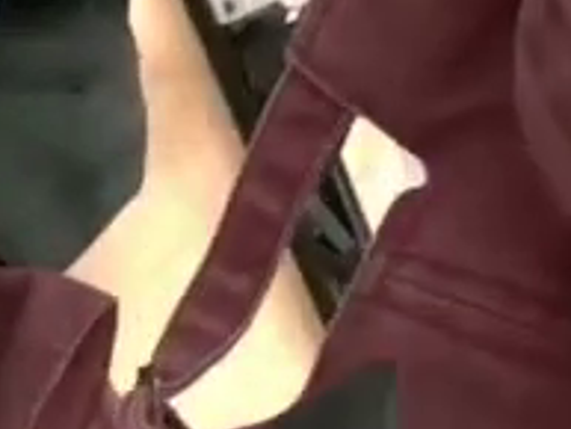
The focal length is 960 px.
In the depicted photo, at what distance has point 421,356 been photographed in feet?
0.44

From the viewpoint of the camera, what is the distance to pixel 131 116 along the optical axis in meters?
0.55

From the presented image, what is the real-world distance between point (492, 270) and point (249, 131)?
54.5cm

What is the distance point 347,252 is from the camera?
0.70 m

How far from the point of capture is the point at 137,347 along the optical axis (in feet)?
1.88

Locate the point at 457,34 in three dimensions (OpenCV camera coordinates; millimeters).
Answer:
(27, -28, 147)

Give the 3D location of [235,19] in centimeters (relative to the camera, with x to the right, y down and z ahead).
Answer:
(-3.0, -12.9, 65.7)

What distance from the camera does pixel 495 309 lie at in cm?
13.2

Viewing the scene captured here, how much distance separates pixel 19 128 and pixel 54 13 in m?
0.07

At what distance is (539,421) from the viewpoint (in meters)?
0.13

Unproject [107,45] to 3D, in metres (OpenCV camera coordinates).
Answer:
(-0.090, -0.089, 0.541)

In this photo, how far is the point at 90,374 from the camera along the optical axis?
19.77 inches

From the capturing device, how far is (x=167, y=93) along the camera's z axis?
2.049 ft

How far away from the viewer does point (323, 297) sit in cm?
70.8
